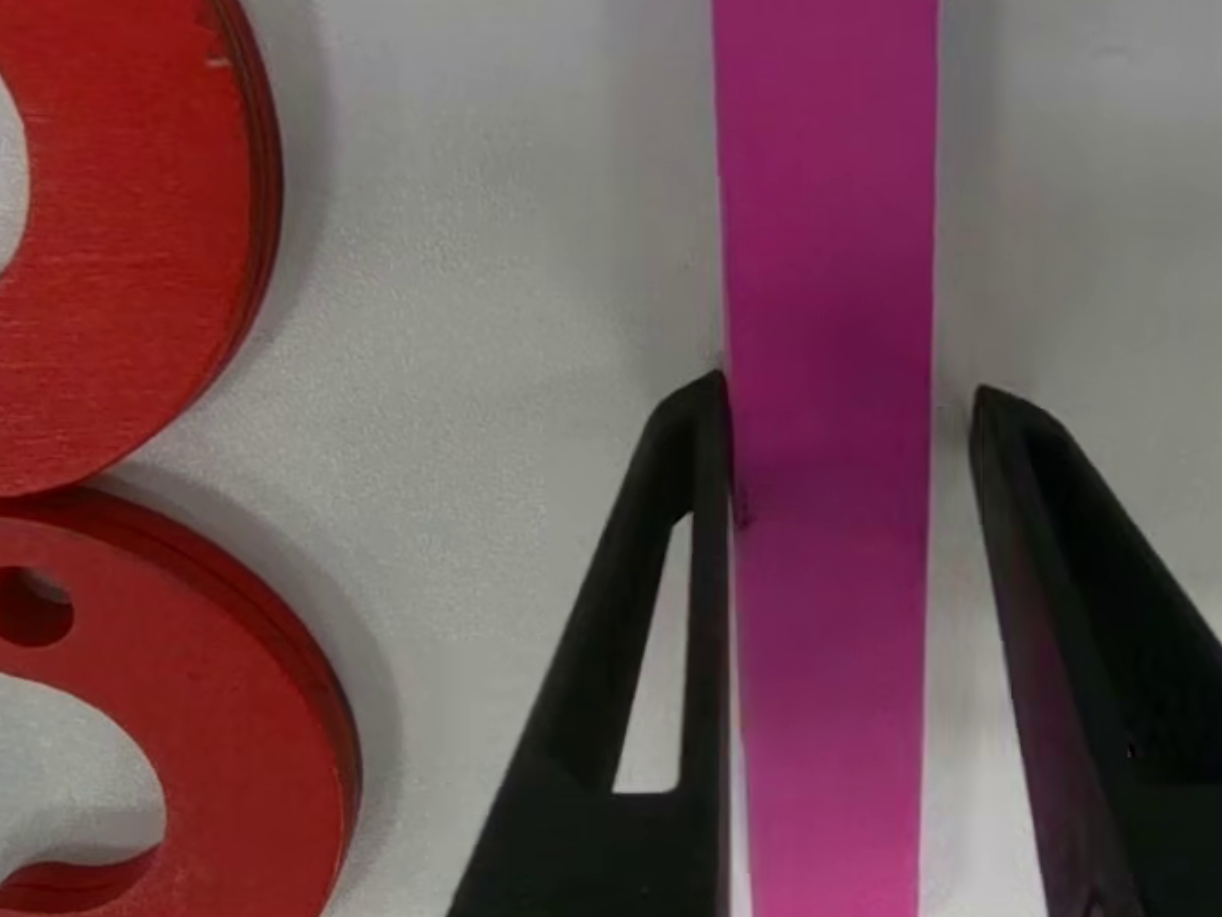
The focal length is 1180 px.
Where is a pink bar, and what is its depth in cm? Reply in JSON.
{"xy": [823, 48], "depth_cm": 9.9}
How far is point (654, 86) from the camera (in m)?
0.11
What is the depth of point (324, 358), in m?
0.12
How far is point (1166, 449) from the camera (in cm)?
12.9
